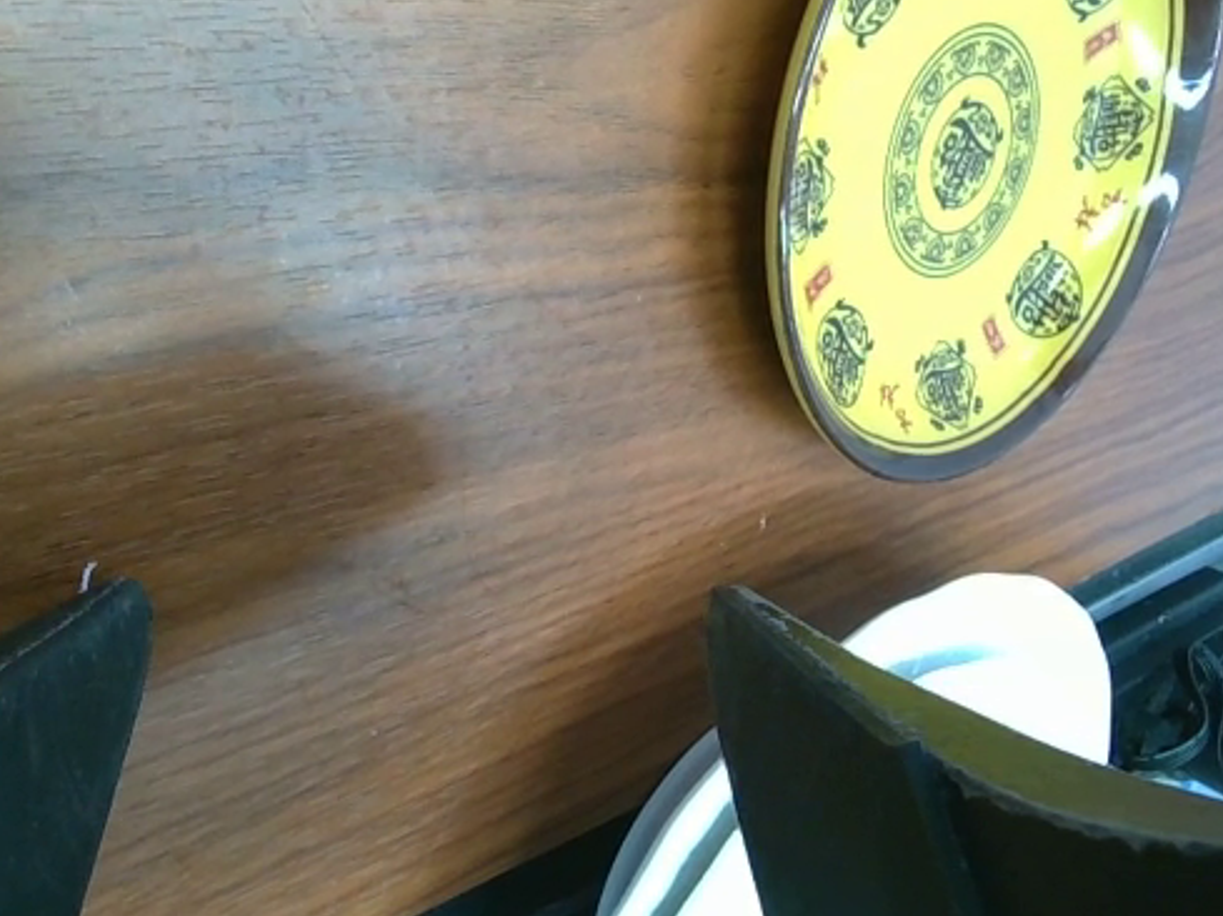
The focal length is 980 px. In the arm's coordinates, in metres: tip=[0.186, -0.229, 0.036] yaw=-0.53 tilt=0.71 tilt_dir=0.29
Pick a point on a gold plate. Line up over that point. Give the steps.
Gold plate: at (994, 113)
Spot straight below the gripper: (348, 541)
Error right in the image ≈ 0.159 m
Error up in the image ≈ 0.072 m
Image right, in the arm's axes = (cos(yaw), sin(yaw)) = (cos(-0.53), sin(-0.53)) = (0.863, -0.506)
Image up, in the arm's axes = (-sin(yaw), cos(yaw)) = (0.506, 0.863)
Move = error right · image right + error up · image up = 0.159 · (0.863, -0.506) + 0.072 · (0.506, 0.863) = (0.174, -0.018) m
New position = tip + move = (0.186, -0.229) + (0.174, -0.018) = (0.360, -0.247) m
Distance to move = √(0.174² + (-0.018)²) = 0.175 m
Lined up before moving (within 0.02 m)? 0.175 ≥ 0.02, so no
